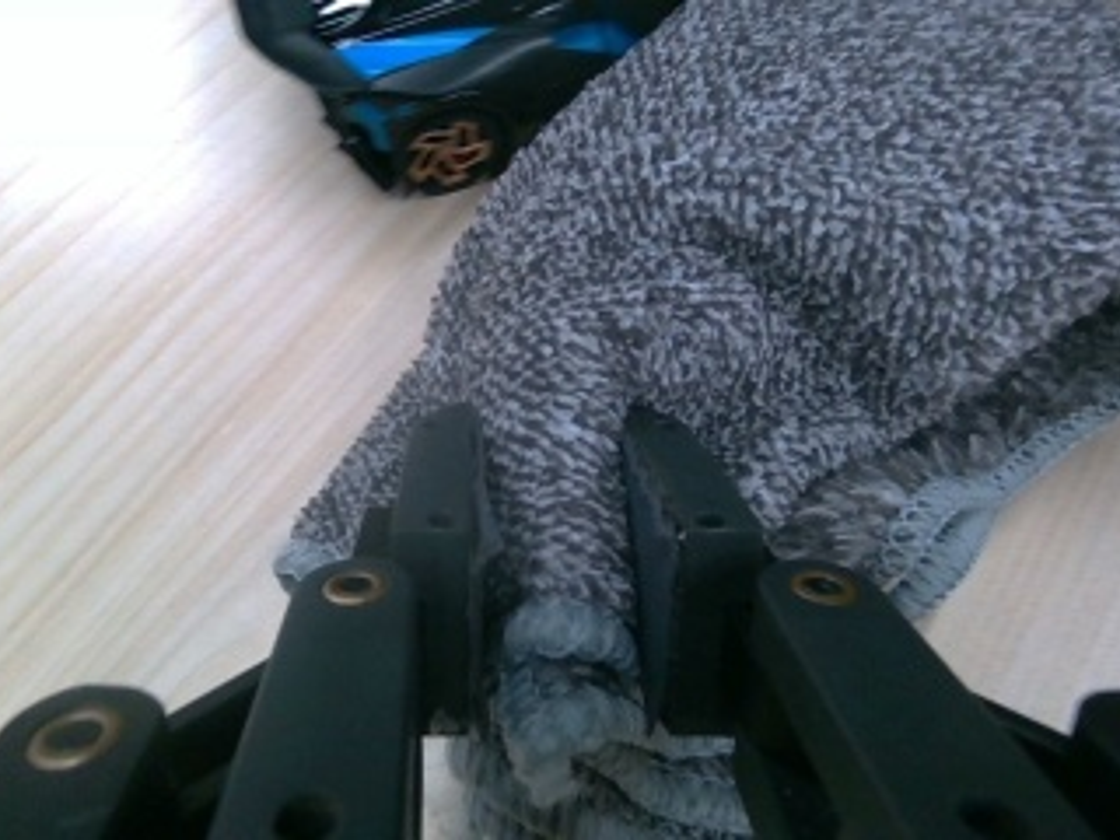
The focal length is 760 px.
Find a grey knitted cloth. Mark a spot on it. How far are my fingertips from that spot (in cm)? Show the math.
Where the fingertips would meet: pixel (534, 470), depth ~ 11.4 cm
Grey knitted cloth: pixel (813, 225), depth ~ 9.6 cm
Forward = object depth - fingertip depth = 9.6 - 11.4 = -1.8 cm
Right of the fingertips ~ 3.4 cm
Down from the fingertips ~ -3.2 cm
Straight-line distance = sqrt(forward**2 + right**2 + down**2) = sqrt((-1.8)**2 + 3.4**2 + (-3.2)**2) = 5.0 cm
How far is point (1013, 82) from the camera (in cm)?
8.7
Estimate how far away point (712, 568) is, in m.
0.07
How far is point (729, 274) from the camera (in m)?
0.09
